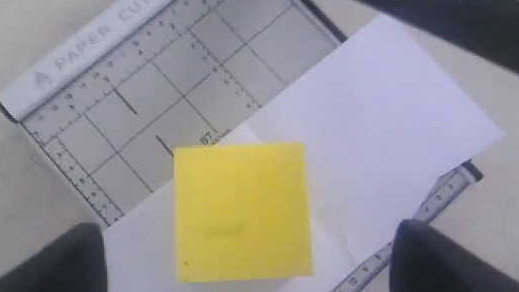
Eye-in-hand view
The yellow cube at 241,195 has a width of 6.0 centimetres.
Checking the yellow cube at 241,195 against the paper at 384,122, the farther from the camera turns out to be the paper.
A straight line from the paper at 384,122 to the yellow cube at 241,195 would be 12.0 centimetres long.
